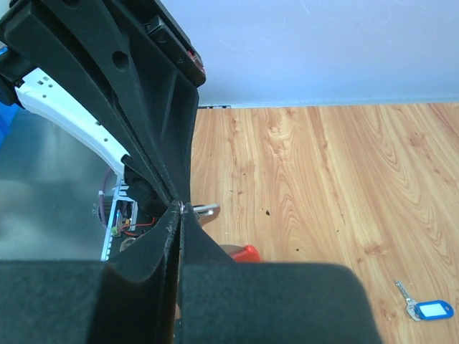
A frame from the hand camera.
Measured sideways from the fingers, the position of the blue-and-white key is 32.5cm to the right.
